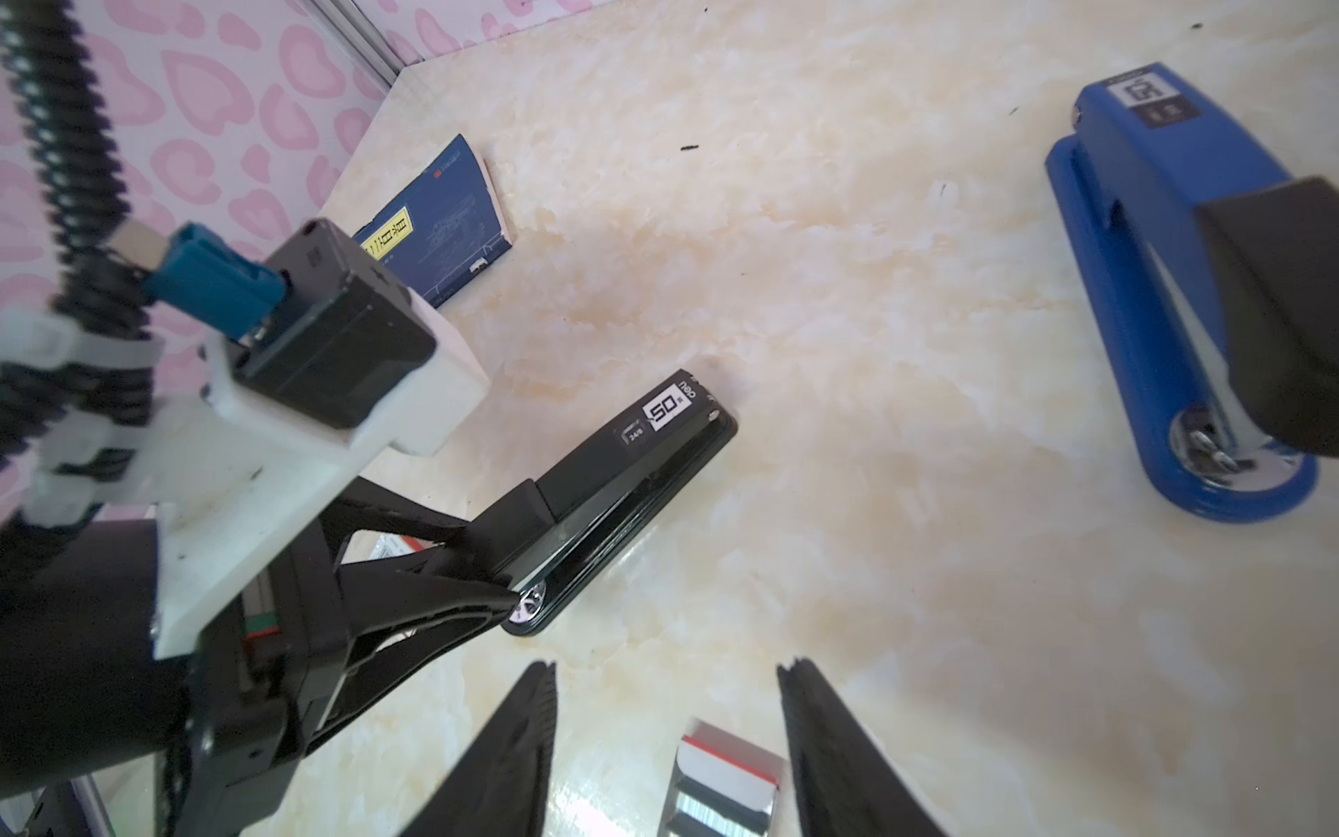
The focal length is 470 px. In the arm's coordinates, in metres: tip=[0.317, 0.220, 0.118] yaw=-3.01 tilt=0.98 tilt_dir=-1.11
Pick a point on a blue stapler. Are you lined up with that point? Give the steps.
Blue stapler: at (1201, 239)
Spot straight below the gripper: (782, 668)
Gap right in the image ≈ 0.142 m
Gap up in the image ≈ 0.102 m
Image right, in the arm's axes = (cos(yaw), sin(yaw)) = (cos(-3.01), sin(-3.01)) = (-0.991, -0.131)
Image up, in the arm's axes = (-sin(yaw), cos(yaw)) = (0.131, -0.991)
Move = gap right × image right + gap up × image up = 0.142 × (-0.991, -0.131) + 0.102 × (0.131, -0.991) = (-0.127, -0.120) m
New position = tip + move = (0.317, 0.220) + (-0.127, -0.120) = (0.190, 0.100) m
Distance to move = √((-0.127)² + (-0.120)²) = 0.175 m
Lined up (within 0.02 m)? 0.175 ≥ 0.02, so no
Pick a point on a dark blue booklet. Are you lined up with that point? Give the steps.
Dark blue booklet: at (434, 236)
Spot straight below the gripper: (782, 668)
Gap right in the image ≈ -0.251 m
Gap up in the image ≈ 0.301 m
Image right, in the arm's axes = (cos(yaw), sin(yaw)) = (cos(-3.01), sin(-3.01)) = (-0.991, -0.131)
Image up, in the arm's axes = (-sin(yaw), cos(yaw)) = (0.131, -0.991)
Move = gap right × image right + gap up × image up = -0.251 × (-0.991, -0.131) + 0.301 × (0.131, -0.991) = (0.288, -0.265) m
New position = tip + move = (0.317, 0.220) + (0.288, -0.265) = (0.605, -0.045) m
Distance to move = √(0.288² + (-0.265)²) = 0.391 m
Lined up (within 0.02 m)? 0.391 ≥ 0.02, so no
